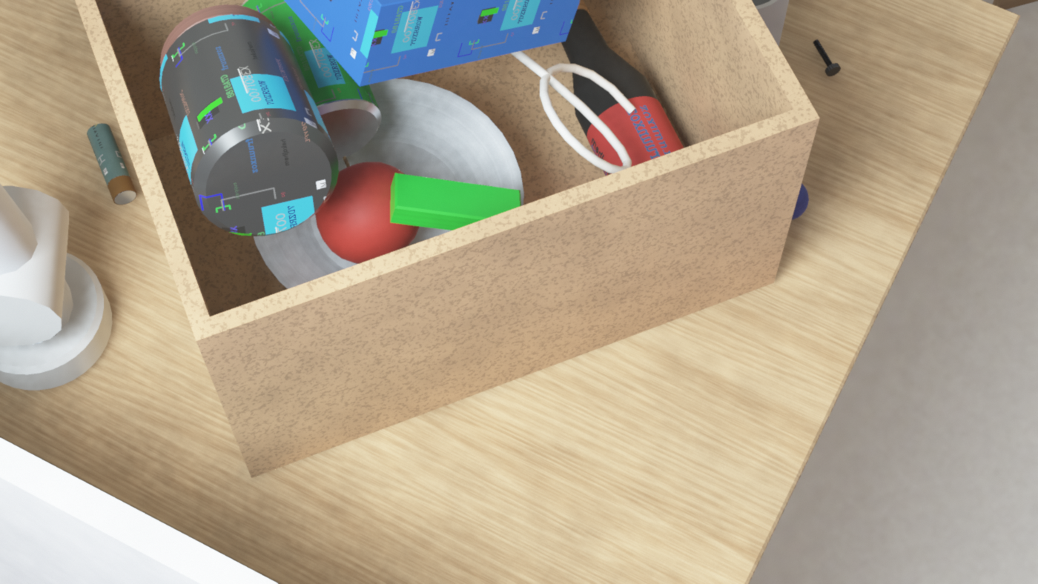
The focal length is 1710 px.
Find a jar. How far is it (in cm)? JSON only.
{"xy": [245, 122], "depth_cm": 99.1}
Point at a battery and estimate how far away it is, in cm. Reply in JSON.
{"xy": [111, 164], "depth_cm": 127.4}
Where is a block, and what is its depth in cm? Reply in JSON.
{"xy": [446, 201], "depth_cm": 111.0}
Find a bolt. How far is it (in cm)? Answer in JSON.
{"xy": [830, 66], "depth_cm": 131.9}
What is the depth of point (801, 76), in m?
1.328
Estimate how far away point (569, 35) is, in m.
1.291
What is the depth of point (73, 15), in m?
1.359
